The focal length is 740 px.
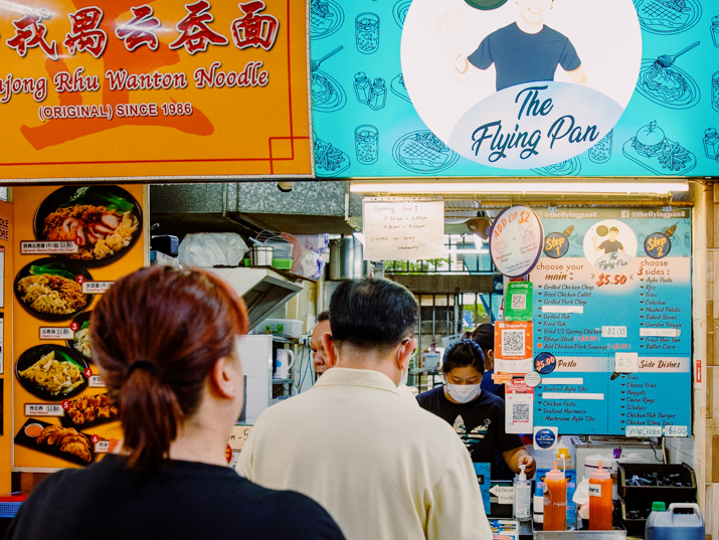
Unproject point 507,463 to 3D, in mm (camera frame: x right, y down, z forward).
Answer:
(1050, 1382, 5277)

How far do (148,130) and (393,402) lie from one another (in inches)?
76.4

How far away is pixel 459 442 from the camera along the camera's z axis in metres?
2.29

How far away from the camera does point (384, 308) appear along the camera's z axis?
247 cm

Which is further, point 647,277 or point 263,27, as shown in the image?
point 647,277

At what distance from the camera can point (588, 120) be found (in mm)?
3418

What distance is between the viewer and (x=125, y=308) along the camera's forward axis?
1.29 m

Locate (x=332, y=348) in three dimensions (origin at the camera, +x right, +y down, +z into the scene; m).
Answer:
(-0.11, 0.32, 3.00)

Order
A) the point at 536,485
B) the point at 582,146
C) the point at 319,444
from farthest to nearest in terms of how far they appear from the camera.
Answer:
1. the point at 536,485
2. the point at 582,146
3. the point at 319,444

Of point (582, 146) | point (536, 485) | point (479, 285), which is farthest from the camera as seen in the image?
point (479, 285)

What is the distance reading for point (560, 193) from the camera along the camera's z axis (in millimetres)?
5746

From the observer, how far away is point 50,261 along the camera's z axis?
399 centimetres

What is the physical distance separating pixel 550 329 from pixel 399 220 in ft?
6.78

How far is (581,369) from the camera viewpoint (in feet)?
19.2

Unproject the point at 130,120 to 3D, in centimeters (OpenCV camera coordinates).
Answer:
(-109, -71, 347)

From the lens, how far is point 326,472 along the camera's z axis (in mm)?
2171

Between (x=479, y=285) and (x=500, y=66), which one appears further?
(x=479, y=285)

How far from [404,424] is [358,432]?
0.47ft

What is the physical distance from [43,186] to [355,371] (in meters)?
2.42

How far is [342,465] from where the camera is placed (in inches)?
85.3

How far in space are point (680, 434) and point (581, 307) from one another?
1.19 metres

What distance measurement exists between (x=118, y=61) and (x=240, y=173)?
790mm

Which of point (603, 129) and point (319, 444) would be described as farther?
point (603, 129)
